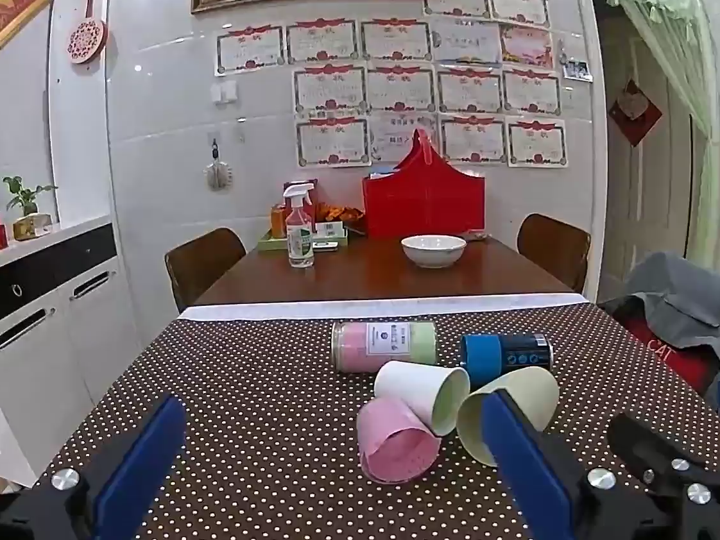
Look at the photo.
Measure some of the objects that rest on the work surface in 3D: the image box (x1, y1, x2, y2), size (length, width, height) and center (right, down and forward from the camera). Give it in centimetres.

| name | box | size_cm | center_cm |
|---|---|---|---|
| pink paper cup | [357, 397, 441, 484] | [6.8, 5.4, 5.8] | [3.4, 15.7, 34.0] |

